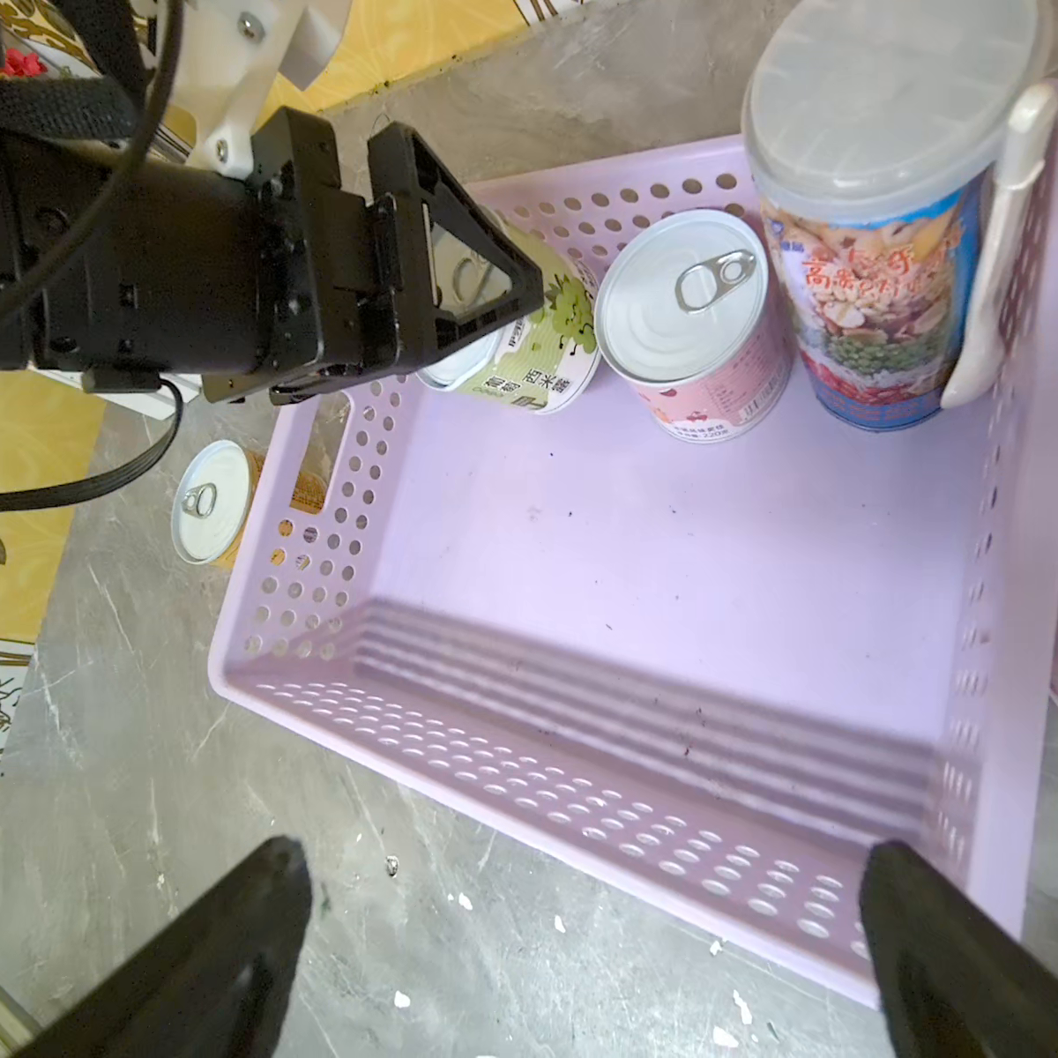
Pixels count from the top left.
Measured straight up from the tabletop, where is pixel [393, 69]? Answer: approximately 0 mm
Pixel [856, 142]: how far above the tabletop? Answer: approximately 146 mm
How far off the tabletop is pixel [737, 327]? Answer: approximately 63 mm
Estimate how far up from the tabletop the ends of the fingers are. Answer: approximately 182 mm
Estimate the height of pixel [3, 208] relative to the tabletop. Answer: approximately 234 mm
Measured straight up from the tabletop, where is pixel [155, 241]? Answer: approximately 207 mm
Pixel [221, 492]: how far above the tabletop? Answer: approximately 59 mm
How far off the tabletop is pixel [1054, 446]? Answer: approximately 83 mm
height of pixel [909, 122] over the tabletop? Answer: approximately 145 mm
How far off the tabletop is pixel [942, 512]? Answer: approximately 0 mm
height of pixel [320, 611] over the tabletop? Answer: approximately 30 mm
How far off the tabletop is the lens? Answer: approximately 277 mm
